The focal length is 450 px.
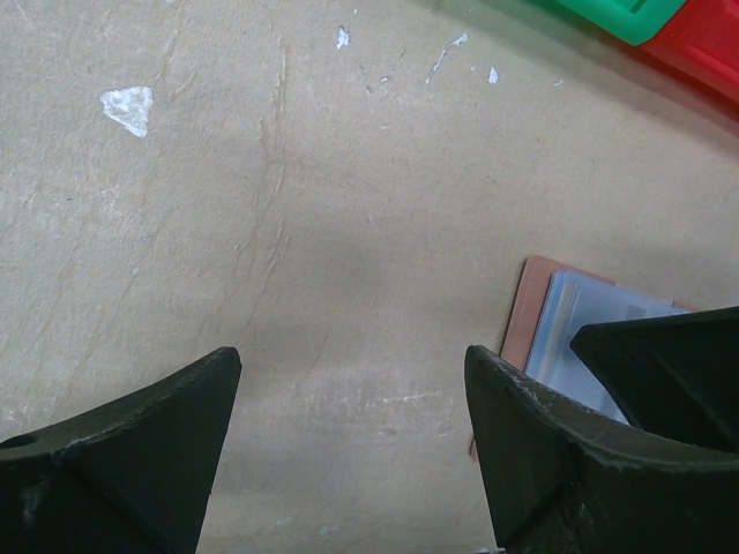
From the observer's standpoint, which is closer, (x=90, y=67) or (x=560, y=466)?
(x=560, y=466)

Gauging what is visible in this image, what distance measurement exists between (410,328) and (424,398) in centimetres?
3.4

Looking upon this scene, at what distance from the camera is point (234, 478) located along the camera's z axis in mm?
181

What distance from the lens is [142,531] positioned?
85 mm

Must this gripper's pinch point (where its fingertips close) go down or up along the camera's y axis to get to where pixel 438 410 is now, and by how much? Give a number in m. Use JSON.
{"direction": "down", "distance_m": 0.036}

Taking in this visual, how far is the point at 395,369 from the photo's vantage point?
0.200 m

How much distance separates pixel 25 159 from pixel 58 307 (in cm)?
5.1

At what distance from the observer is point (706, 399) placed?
144 mm

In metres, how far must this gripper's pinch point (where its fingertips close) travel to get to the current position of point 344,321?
0.043

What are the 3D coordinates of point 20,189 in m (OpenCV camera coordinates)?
(-0.119, -0.030, 0.148)

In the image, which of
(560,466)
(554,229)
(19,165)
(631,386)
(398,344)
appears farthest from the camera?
(554,229)

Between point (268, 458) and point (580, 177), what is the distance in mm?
198

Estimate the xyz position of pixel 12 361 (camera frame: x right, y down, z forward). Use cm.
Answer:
(-12.4, 2.8, 15.2)

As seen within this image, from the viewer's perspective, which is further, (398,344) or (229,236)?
(398,344)

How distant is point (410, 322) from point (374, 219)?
1.90 inches

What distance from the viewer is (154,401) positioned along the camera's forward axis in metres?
0.093

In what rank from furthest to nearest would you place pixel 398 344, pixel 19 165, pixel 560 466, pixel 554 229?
pixel 554 229, pixel 398 344, pixel 19 165, pixel 560 466

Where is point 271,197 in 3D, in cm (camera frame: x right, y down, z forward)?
(-4.0, -3.3, 17.6)

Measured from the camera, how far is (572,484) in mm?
71

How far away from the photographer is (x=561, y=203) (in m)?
0.222

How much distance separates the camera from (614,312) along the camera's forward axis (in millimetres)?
224

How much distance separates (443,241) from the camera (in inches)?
7.97

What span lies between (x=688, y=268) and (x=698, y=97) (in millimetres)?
95

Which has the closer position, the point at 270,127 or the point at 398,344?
the point at 270,127

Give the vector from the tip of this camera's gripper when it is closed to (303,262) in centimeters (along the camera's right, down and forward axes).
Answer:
(-2.1, -3.2, 3.4)

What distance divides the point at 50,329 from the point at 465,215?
0.555 feet

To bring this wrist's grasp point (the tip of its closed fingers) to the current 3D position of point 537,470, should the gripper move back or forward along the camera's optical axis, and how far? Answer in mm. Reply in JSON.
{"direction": "back", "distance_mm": 63}
